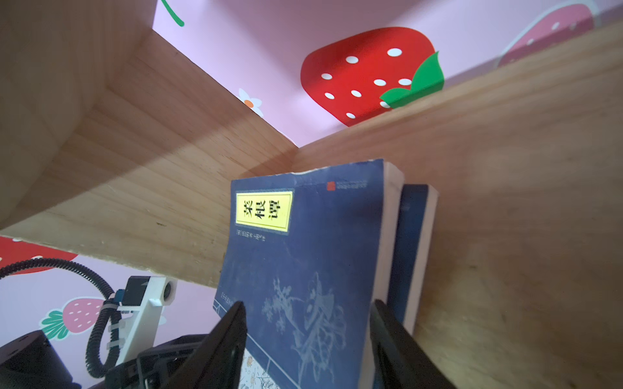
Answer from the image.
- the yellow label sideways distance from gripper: left 4.2 cm
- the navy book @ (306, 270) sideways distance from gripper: left 0.2 cm
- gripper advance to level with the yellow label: 10.5 cm
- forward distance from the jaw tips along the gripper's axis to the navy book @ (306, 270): 4.2 cm
